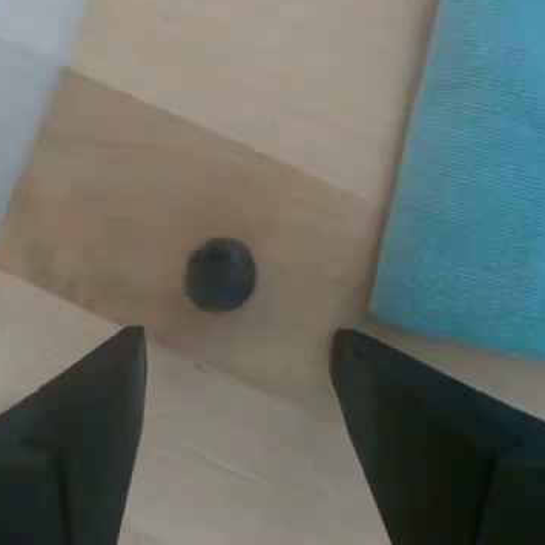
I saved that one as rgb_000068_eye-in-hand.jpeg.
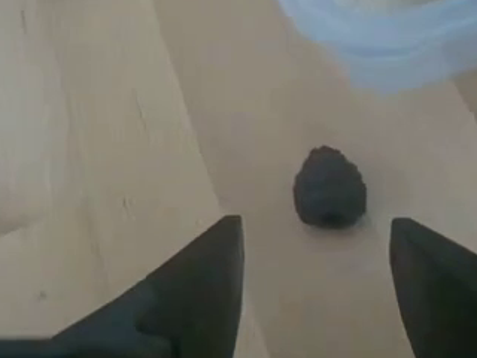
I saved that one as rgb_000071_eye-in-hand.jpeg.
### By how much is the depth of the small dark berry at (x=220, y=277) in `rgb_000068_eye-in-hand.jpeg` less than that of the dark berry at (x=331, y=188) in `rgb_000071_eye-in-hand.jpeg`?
4.9 cm

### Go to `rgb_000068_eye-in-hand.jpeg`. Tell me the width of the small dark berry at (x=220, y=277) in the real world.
1.5 cm

